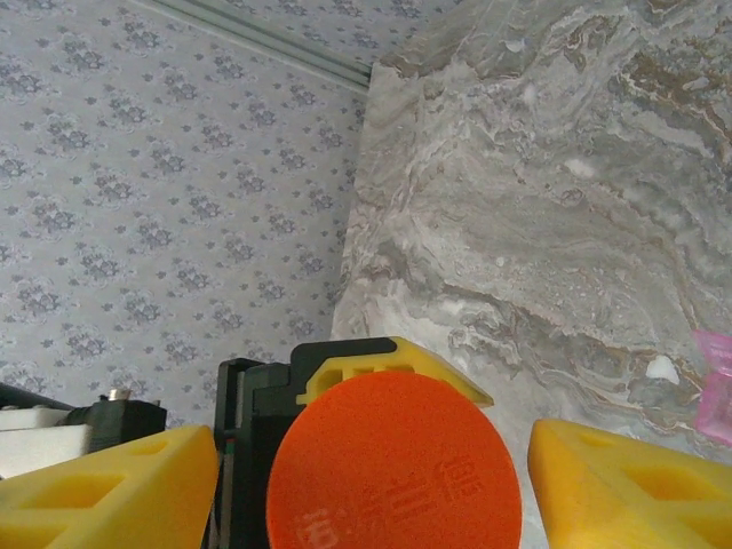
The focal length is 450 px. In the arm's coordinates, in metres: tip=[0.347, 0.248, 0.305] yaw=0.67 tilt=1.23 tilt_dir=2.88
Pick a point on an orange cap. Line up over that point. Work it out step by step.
Orange cap: at (395, 469)
Going straight down, the gripper lands at: (372, 444)
Offset right in the picture ≈ 0.013 m
Offset up in the picture ≈ -0.005 m
Picture right, in the arm's axes = (cos(yaw), sin(yaw)) = (cos(0.67), sin(0.67)) = (0.784, 0.621)
Picture up, in the arm's axes = (-sin(yaw), cos(yaw)) = (-0.621, 0.784)
Move = offset right × picture right + offset up × picture up = 0.013 × (0.784, 0.621) + (-0.005) × (-0.621, 0.784) = (0.013, 0.004) m
New position = tip + move = (0.347, 0.248) + (0.013, 0.004) = (0.360, 0.252) m
Distance to move = √(0.013² + 0.004²) = 0.014 m
Already lined up (within 0.02 m)? 0.014 < 0.02, so yes
